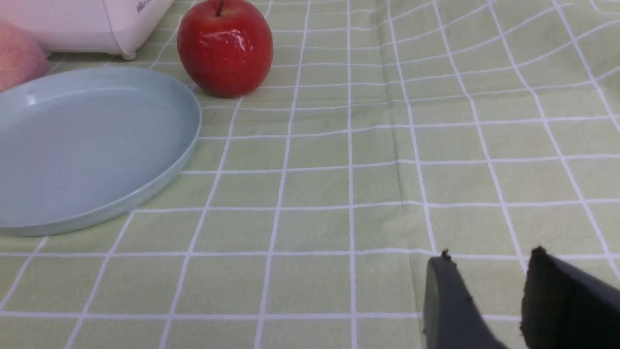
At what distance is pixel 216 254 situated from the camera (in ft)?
0.862

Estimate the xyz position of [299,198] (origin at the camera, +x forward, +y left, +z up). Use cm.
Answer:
(29.6, 1.3, -1.0)

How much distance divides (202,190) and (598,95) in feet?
1.057

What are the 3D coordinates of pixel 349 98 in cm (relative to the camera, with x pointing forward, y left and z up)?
(38.3, -2.7, 7.4)

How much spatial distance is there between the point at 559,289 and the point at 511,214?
200mm

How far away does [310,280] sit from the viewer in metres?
0.247

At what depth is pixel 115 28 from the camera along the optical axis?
0.395 meters

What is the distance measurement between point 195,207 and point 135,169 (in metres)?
0.062

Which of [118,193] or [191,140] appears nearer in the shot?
[118,193]

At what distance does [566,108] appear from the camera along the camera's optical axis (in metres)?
0.357

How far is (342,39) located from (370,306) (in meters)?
0.318

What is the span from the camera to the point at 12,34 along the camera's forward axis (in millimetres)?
361

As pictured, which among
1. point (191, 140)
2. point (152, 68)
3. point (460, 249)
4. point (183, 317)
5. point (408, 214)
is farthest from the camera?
point (152, 68)

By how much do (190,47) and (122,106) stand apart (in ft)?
0.260

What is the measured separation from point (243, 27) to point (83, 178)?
0.166 metres

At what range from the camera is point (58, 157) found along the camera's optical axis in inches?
12.99

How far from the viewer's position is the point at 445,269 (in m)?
0.102

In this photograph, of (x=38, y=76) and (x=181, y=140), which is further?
(x=38, y=76)

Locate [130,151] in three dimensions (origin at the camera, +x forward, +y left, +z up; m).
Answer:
(0.333, 0.143, 0.024)

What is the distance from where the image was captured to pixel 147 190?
0.947 ft

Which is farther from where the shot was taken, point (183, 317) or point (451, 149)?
point (451, 149)

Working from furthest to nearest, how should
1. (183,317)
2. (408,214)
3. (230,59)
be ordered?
(230,59), (408,214), (183,317)

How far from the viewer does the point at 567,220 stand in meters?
0.275
